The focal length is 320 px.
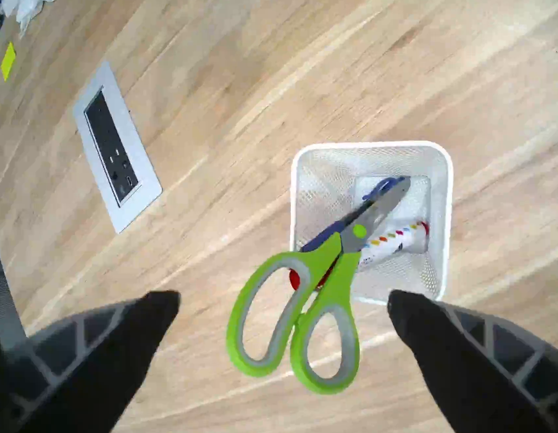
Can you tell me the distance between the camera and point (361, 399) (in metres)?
0.31

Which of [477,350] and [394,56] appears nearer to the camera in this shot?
[477,350]

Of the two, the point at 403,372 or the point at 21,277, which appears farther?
the point at 21,277

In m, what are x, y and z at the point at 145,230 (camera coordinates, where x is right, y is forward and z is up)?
(-0.186, 0.440, -0.020)

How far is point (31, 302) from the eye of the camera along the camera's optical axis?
25.37 inches

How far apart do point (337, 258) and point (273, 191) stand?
0.522 feet

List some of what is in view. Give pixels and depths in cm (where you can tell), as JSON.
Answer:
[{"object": "white mesh pen holder", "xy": [368, 146]}, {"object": "scissors", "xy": [296, 325]}, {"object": "slim blue pen", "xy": [383, 188], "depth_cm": 25.5}]

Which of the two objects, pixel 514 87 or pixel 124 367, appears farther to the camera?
pixel 514 87

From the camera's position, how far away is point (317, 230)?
9.32 inches

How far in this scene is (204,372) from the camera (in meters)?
0.41

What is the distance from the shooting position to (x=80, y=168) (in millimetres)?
509

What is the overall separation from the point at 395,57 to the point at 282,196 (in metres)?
0.17

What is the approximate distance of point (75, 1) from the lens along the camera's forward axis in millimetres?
516

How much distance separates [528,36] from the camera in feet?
0.73

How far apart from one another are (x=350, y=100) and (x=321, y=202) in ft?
0.40

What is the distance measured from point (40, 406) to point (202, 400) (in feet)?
1.39

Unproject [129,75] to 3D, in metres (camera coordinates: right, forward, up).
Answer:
(-0.216, 0.440, 0.204)

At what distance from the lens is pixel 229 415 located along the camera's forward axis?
1.286 feet
